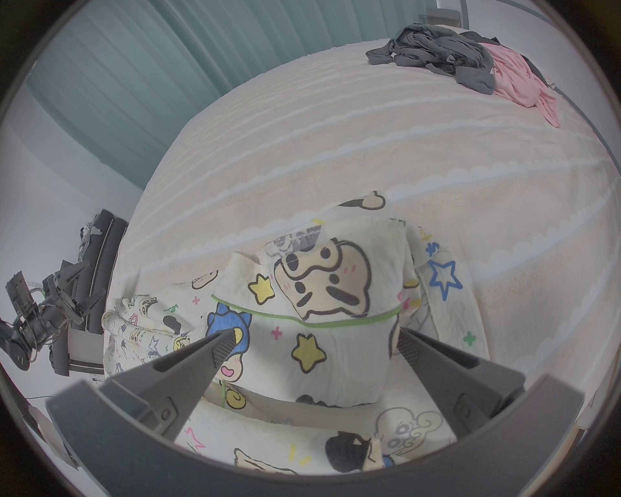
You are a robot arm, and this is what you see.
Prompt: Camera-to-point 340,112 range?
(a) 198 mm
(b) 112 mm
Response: (a) 198 mm

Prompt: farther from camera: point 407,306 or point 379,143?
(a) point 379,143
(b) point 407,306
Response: (a) point 379,143

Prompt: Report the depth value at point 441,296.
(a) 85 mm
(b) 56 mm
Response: (a) 85 mm

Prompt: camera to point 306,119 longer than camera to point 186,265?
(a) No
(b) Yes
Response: (b) Yes

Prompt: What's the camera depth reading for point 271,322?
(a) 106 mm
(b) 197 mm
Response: (a) 106 mm

